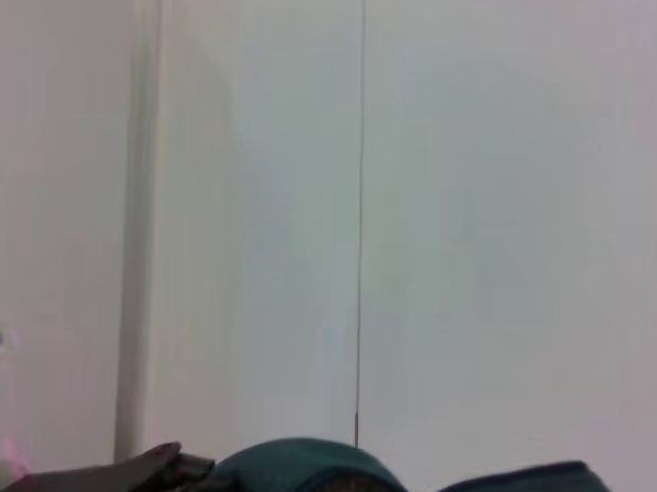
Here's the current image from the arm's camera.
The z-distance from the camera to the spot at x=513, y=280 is 56.4 cm.
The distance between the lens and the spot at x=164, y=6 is 116.4 cm.
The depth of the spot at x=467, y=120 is 60.6 cm.
